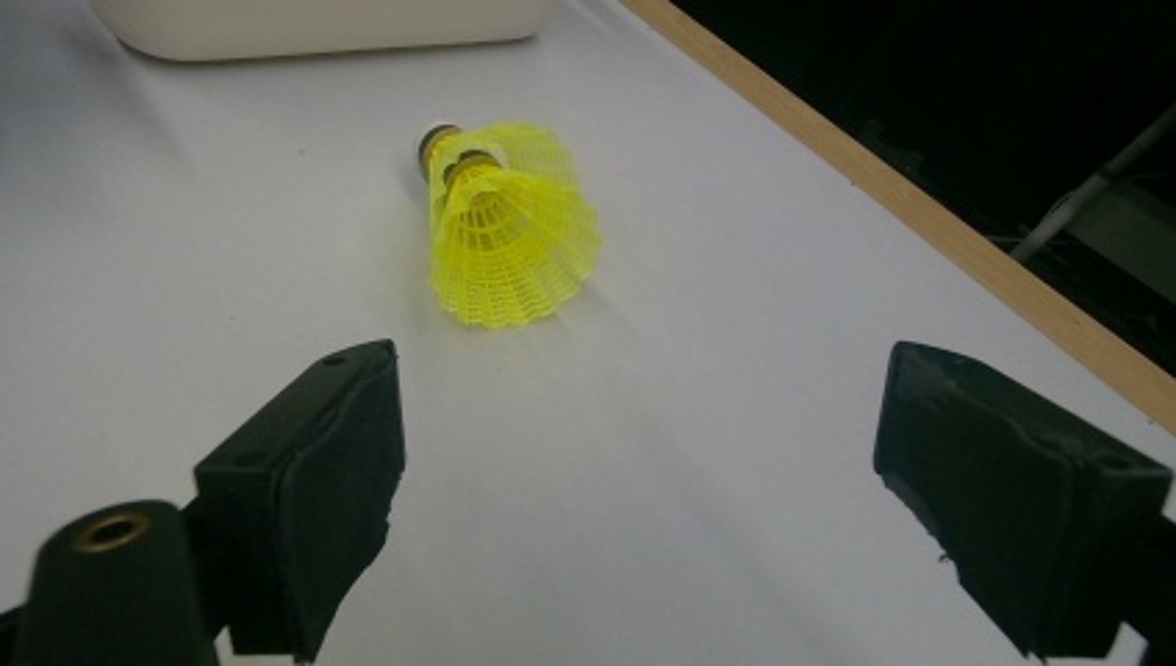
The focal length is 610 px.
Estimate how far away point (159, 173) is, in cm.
24.3
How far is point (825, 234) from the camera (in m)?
0.34
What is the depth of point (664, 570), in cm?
19.2
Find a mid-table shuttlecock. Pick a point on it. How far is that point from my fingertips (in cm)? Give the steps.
Where the fingertips would meet: pixel (634, 367), depth: about 11.2 cm
Mid-table shuttlecock: pixel (514, 220), depth: about 25.3 cm
Forward = object depth - fingertip depth = 25.3 - 11.2 = 14.1 cm
Right of the fingertips: about -3.9 cm
Down from the fingertips: about -5.3 cm
Distance = sqrt(forward^2 + right^2 + down^2) = sqrt(14.1^2 + (-3.9)^2 + (-5.3)^2) = 15.6 cm
